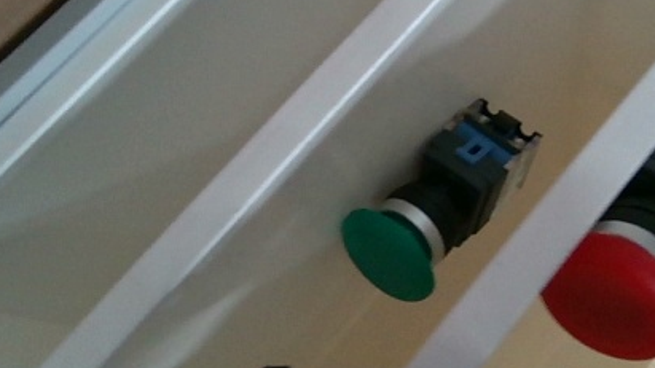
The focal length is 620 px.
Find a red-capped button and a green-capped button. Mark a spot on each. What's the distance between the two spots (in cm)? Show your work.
Red-capped button: at (611, 295), depth ≈ 16.9 cm
Green-capped button: at (388, 249), depth ≈ 20.7 cm
Gap in the image plane ≈ 6.3 cm
Depth gap = 20.7 - 16.9 = 3.8 cm
Straight-line distance = sqrt(gap in the image plane^2 + depth gap^2) = sqrt(6.3^2 + 3.8^2) = 7.4 cm
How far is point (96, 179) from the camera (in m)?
0.19
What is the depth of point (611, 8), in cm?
25.6
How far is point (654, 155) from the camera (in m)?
0.17
